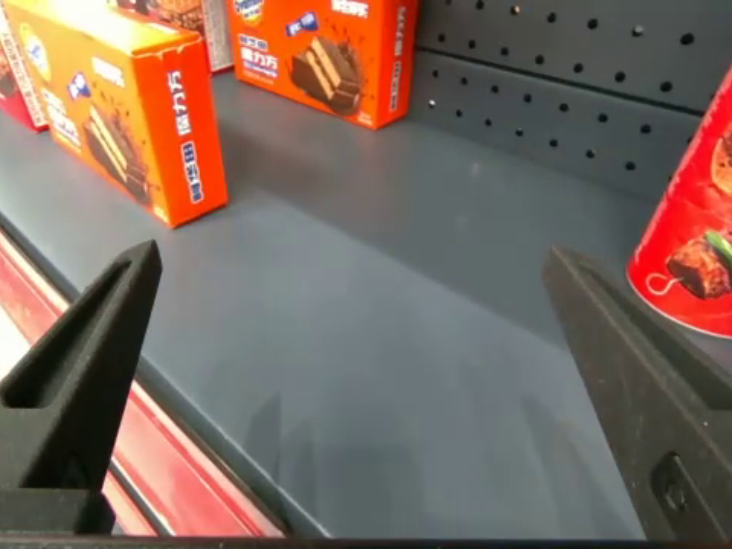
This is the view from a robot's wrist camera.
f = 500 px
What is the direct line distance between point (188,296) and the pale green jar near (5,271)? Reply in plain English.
I can't see the pale green jar here.
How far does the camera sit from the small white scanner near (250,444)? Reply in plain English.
I don't see any small white scanner in this image.
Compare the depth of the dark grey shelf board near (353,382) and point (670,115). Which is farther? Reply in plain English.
In this photo, of the dark grey shelf board near (353,382) and point (670,115), the more distant one is point (670,115).
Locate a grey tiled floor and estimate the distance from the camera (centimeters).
No grey tiled floor in view, so I can't say.
